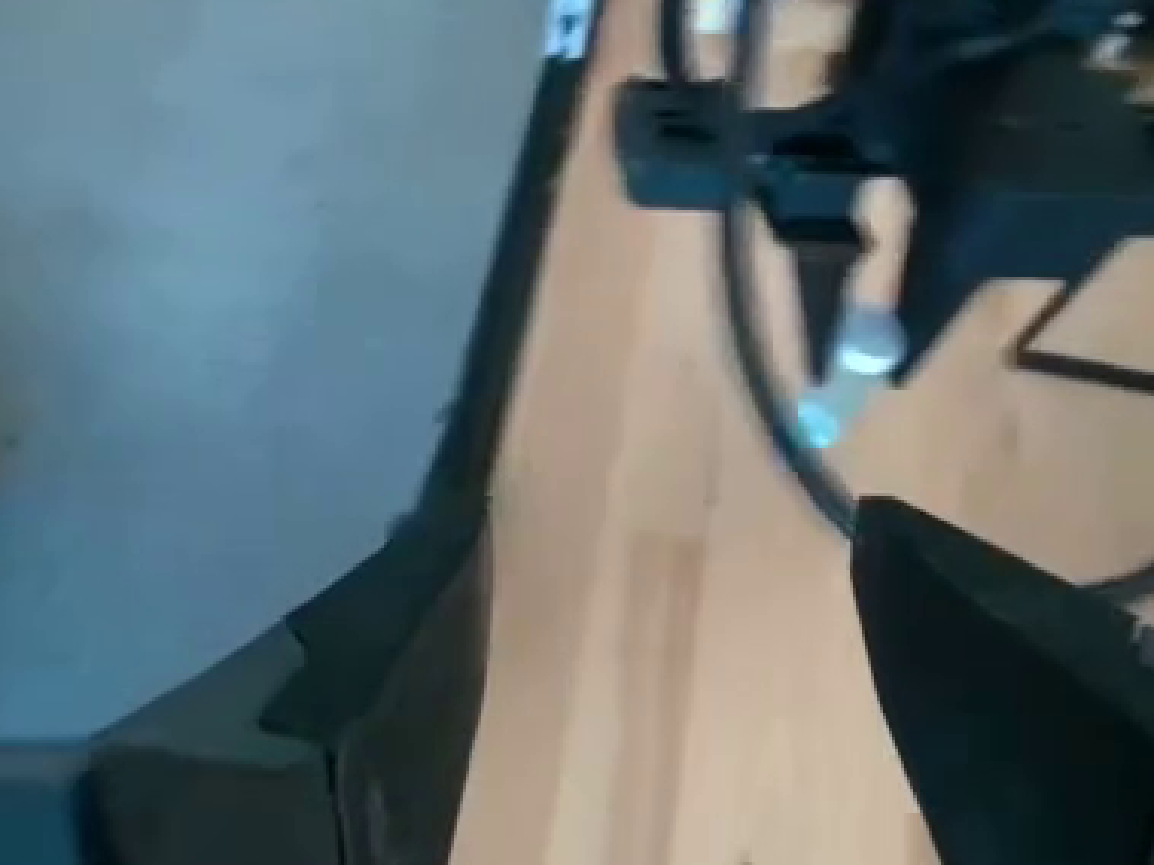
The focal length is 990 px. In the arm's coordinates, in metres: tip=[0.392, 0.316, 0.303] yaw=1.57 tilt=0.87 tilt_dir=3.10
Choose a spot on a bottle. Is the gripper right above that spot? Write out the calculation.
Bottle: at (872, 342)
Where the gripper would land: (567, 827)
Gap right in the image: about 0.096 m
Gap up in the image: about 0.137 m
Image right, in the arm's axes = (cos(yaw), sin(yaw)) = (cos(1.57), sin(1.57)) = (0.001, 1.000)
Image up, in the arm's axes = (-sin(yaw), cos(yaw)) = (-1.000, 0.001)
Move = gap right * image right + gap up * image up = 0.096 * (0.001, 1.000) + 0.137 * (-1.000, 0.001) = (-0.137, 0.096) m
New position = tip + move = (0.392, 0.316) + (-0.137, 0.096) = (0.255, 0.412) m
Length of the move = sqrt((-0.137)^2 + 0.096^2) = 0.167 m
Lined up (within 0.02 m)? 0.167 >= 0.02, so no
